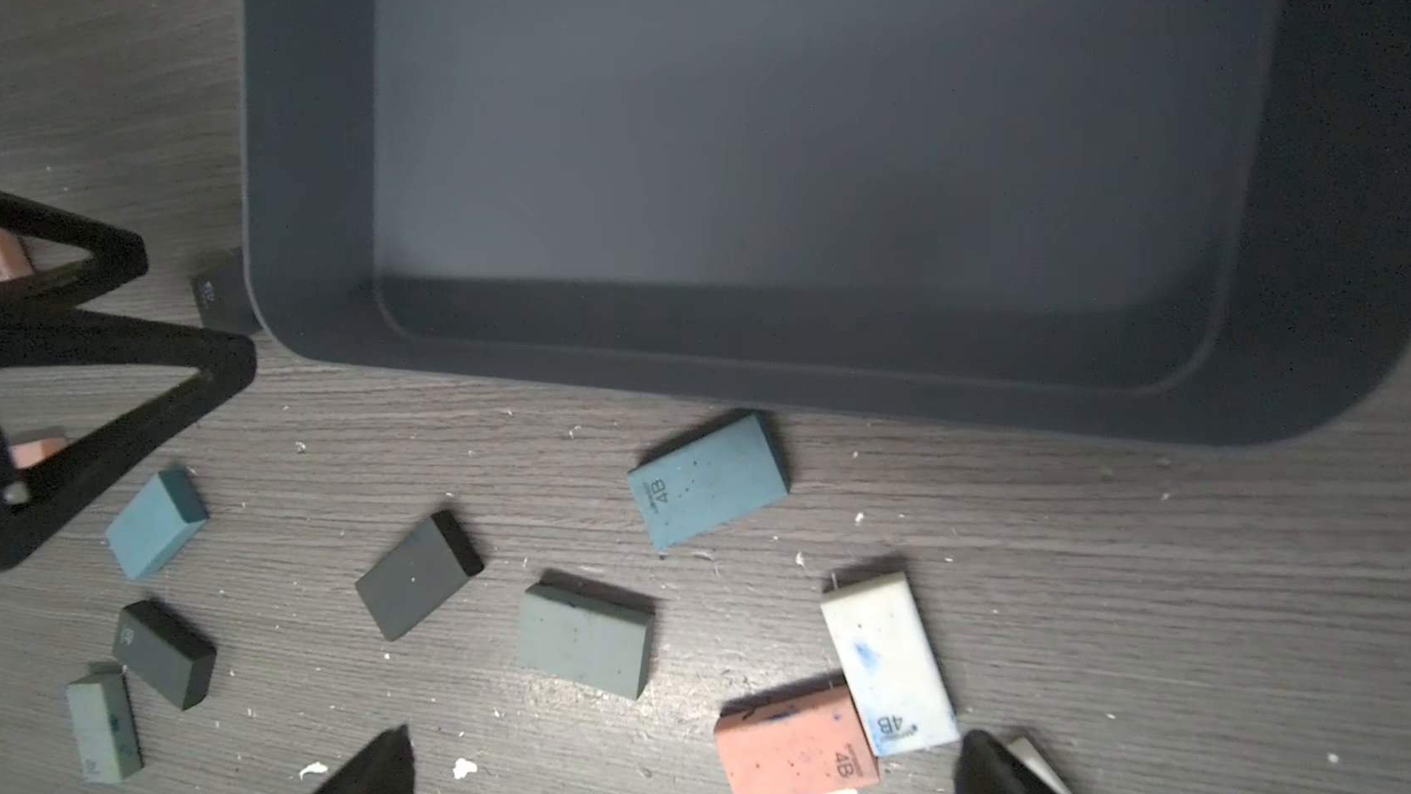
| camera-to-dark grey block eraser at (433, 562) distance | 7.9 inches |
| grip width for the dark grey block eraser at (433, 562) | 1.0 inches |
